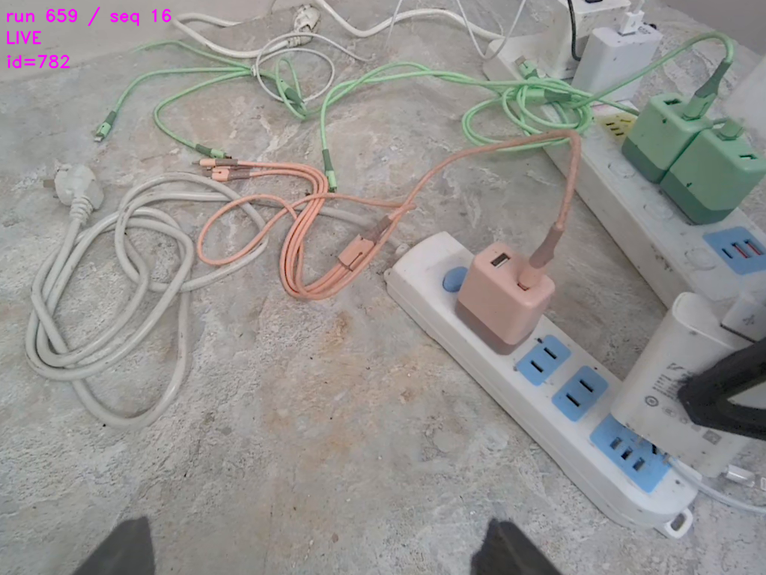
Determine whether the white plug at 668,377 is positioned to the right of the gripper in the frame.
Yes
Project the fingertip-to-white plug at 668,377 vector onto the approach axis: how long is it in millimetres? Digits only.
114
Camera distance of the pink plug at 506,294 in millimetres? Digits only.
264
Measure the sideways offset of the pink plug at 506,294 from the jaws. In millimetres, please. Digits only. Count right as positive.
99
